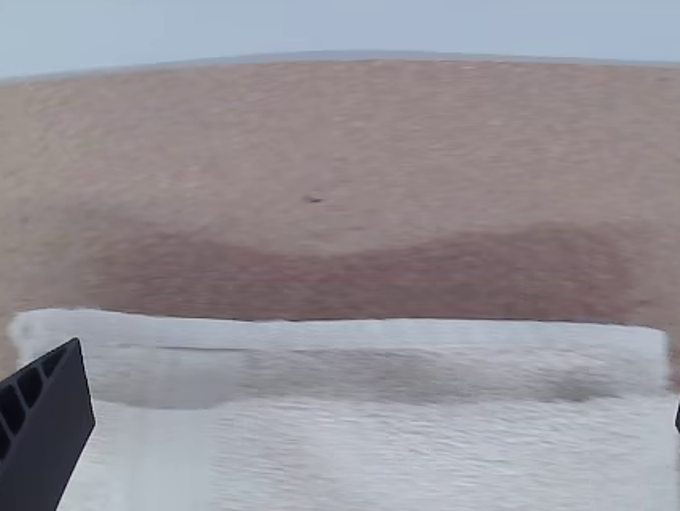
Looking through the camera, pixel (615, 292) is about 11 in away.
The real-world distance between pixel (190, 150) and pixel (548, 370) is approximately 6 in.
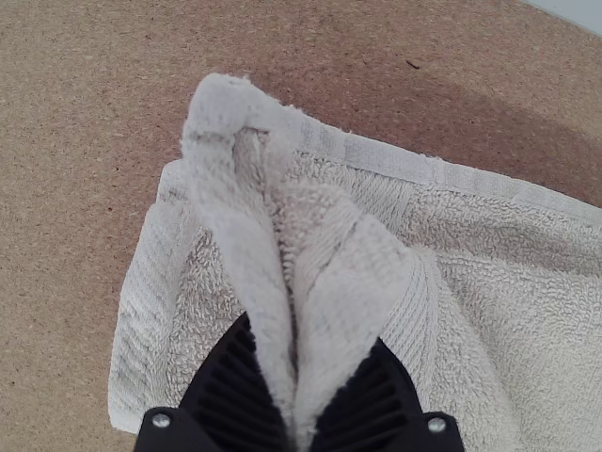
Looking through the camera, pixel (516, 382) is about 7 in away.
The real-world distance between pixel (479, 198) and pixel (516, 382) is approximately 3 in.
